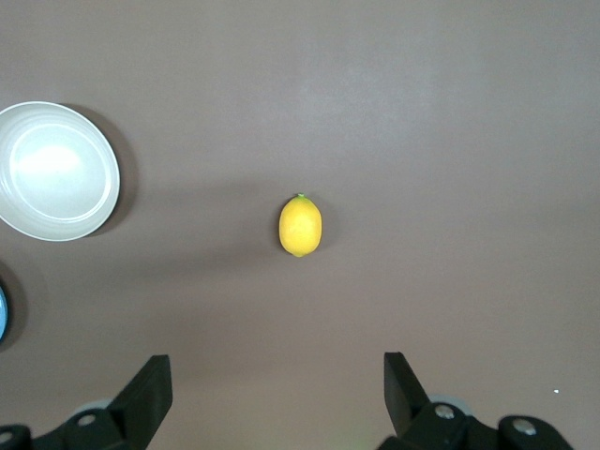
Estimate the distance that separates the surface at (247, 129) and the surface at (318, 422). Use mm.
Roughly 517 millimetres
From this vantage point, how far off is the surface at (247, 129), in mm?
Roughly 531 millimetres
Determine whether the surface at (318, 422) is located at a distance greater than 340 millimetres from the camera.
Yes
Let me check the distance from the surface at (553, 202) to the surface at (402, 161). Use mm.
Roughly 256 millimetres
